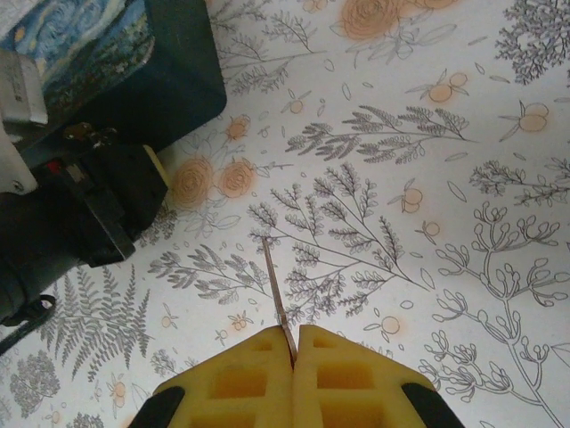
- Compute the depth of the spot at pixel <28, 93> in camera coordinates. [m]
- Depth: 0.190 m.
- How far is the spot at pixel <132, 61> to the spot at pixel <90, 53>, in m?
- Roughly 0.047 m.
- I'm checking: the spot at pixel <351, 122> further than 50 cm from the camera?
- no
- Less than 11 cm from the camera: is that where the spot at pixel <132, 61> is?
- no
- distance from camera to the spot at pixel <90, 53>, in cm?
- Somewhere near 22.4 cm.
